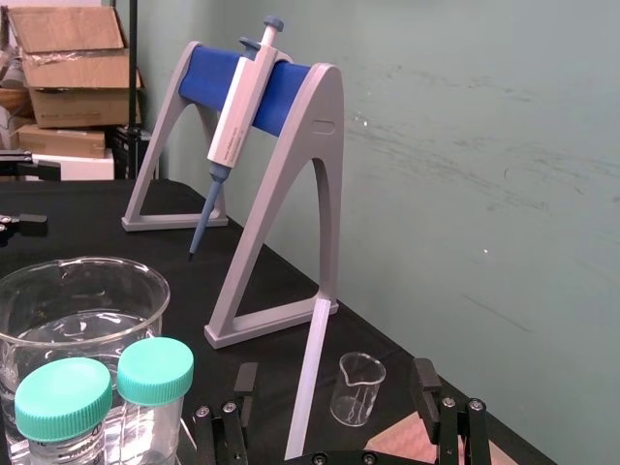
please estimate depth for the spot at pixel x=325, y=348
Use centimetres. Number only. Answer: 41.1
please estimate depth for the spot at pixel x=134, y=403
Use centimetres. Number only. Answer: 17.1
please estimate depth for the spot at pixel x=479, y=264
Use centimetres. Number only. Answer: 63.0
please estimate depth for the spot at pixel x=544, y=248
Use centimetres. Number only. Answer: 55.0
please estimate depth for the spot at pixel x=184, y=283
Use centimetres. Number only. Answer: 46.9
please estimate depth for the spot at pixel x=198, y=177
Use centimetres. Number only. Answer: 148.1
